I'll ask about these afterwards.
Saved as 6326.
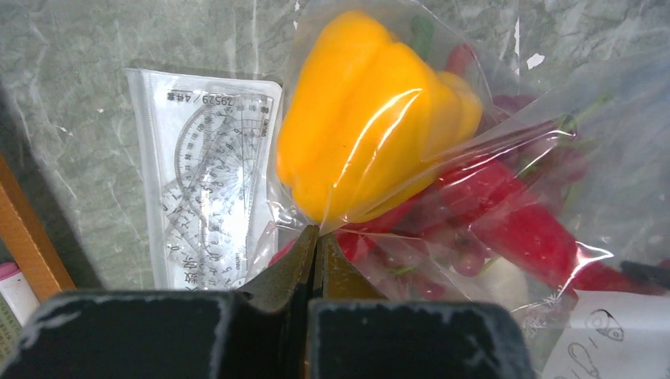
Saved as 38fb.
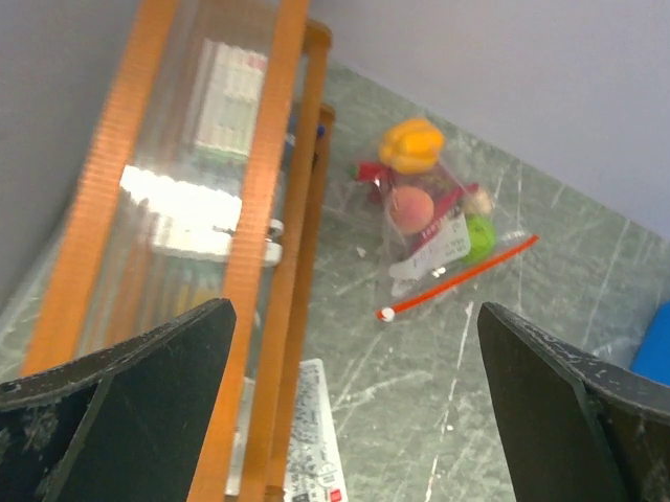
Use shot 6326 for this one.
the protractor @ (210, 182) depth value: 7.9 inches.
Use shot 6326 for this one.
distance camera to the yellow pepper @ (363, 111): 4.4 inches.
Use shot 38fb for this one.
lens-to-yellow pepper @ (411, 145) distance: 23.6 inches.
